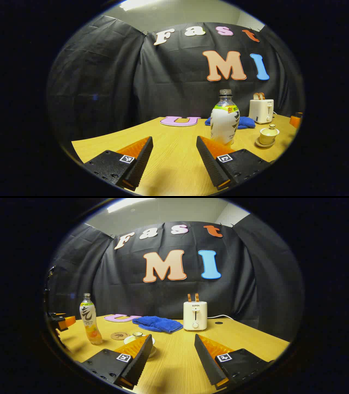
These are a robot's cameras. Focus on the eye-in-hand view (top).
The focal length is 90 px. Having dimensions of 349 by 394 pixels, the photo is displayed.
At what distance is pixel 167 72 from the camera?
838 mm

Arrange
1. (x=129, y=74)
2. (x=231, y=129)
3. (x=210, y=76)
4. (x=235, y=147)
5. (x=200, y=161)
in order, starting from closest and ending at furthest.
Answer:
(x=231, y=129), (x=200, y=161), (x=235, y=147), (x=210, y=76), (x=129, y=74)

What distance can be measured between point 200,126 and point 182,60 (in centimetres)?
68.1

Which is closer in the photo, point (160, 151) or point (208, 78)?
point (160, 151)

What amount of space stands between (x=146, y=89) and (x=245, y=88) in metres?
0.948

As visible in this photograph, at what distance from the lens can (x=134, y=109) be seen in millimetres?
831

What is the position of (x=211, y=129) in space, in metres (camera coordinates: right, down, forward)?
(0.076, 0.072, 0.162)

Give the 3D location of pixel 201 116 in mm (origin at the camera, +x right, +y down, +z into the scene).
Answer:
(246, 183, 766)

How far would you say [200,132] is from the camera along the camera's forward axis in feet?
1.378

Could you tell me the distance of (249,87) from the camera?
1.824 feet

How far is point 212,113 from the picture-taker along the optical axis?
0.160 meters

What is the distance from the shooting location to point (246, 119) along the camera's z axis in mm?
387

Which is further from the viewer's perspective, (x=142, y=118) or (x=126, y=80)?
(x=142, y=118)

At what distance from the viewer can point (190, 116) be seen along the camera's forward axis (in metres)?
0.803

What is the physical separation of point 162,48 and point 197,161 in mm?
1106

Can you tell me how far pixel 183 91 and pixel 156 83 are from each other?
0.289 metres

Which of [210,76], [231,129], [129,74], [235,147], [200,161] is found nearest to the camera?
[231,129]

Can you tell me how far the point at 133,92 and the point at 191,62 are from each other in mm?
670

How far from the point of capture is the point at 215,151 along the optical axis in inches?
3.19

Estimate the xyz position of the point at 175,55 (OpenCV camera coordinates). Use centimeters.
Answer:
(0.2, -51.1, 79.0)

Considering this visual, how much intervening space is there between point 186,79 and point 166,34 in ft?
2.603

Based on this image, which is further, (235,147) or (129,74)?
(129,74)

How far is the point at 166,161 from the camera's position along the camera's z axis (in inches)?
7.47
